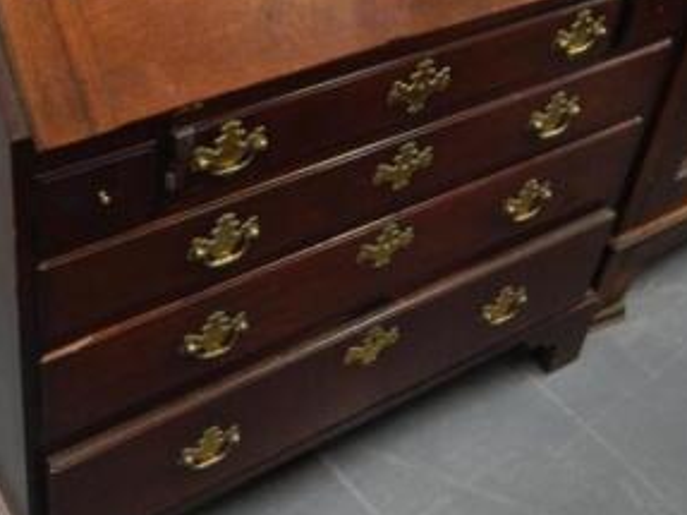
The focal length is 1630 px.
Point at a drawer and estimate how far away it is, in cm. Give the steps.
Location: (365, 183)
Edge pixels: (49, 288), (666, 63)
Span in pixels = sqrt((666 - 49)^2 + (288 - 63)^2) = 657 px
True span: about 76.5 cm
Depth = focal length * true span / span in pixels = 1630 * 76.5 / 657 = 189.8 cm
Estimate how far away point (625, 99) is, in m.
2.129
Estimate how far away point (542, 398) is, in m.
2.457
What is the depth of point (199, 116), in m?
1.646
